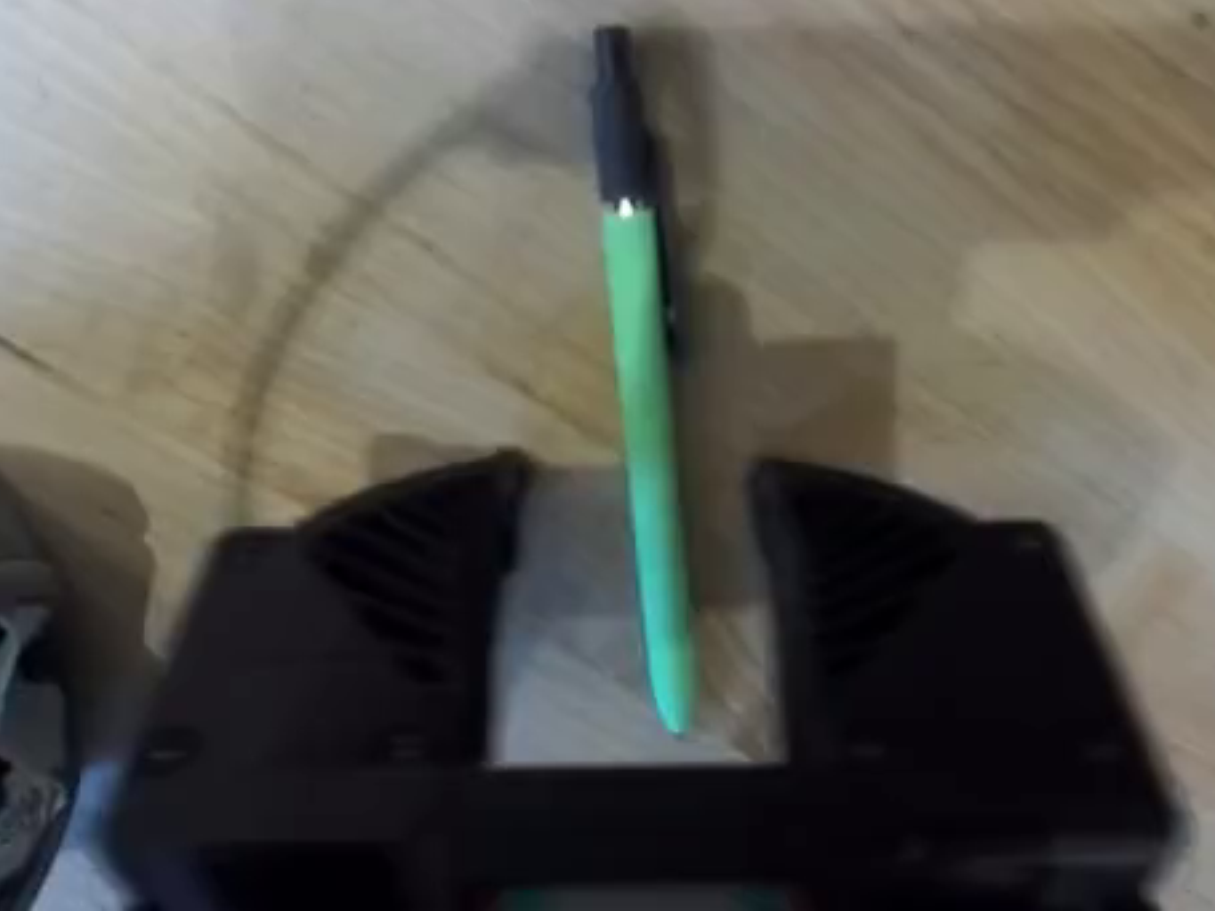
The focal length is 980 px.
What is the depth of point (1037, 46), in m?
0.196
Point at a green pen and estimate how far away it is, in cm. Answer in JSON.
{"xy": [642, 458], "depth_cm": 20.3}
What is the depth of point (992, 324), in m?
0.208
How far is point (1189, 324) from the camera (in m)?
0.208
